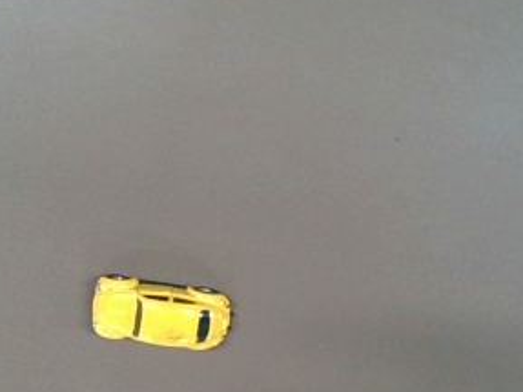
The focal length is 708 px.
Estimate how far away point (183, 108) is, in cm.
53.3
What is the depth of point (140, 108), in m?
0.53
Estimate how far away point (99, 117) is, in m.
0.54
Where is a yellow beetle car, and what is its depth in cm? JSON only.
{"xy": [161, 310], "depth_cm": 52.7}
